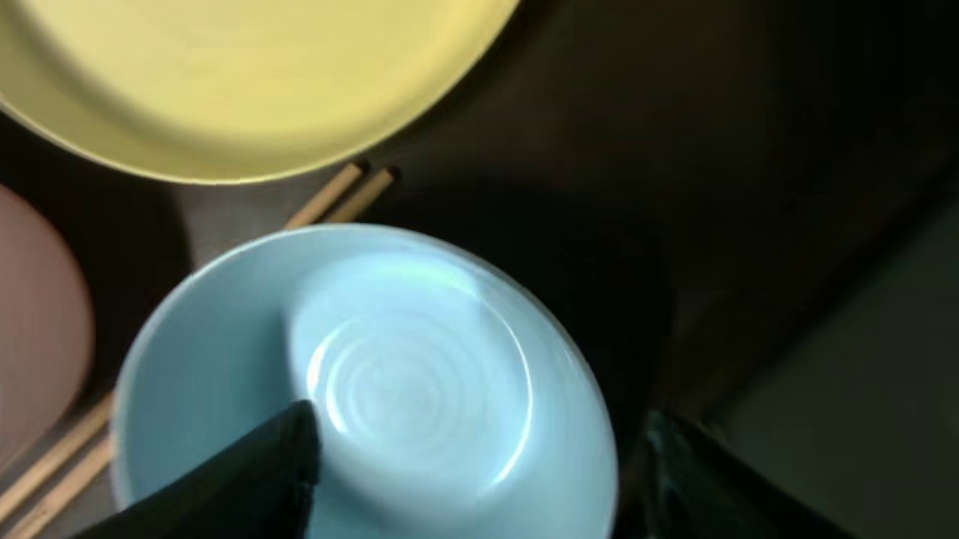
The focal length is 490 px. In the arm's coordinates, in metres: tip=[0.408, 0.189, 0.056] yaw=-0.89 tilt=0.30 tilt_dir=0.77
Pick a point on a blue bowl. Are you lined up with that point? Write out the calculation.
Blue bowl: at (405, 360)
Where the gripper would land: (480, 361)
Gap right in the picture ≈ -0.023 m
Gap up in the picture ≈ -0.001 m
Picture right, in the arm's axes = (cos(yaw), sin(yaw)) = (cos(-0.89), sin(-0.89)) = (0.629, -0.777)
Picture up, in the arm's axes = (-sin(yaw), cos(yaw)) = (0.777, 0.629)
Move = gap right · picture right + gap up · picture up = -0.023 · (0.629, -0.777) + (-0.001) · (0.777, 0.629) = (-0.015, 0.017) m
Target = tip + move = (0.408, 0.189) + (-0.015, 0.017) = (0.393, 0.206) m
Length of the move = √((-0.015)² + 0.017²) = 0.023 m
Lined up (within 0.02 m)? 0.023 ≥ 0.02, so no
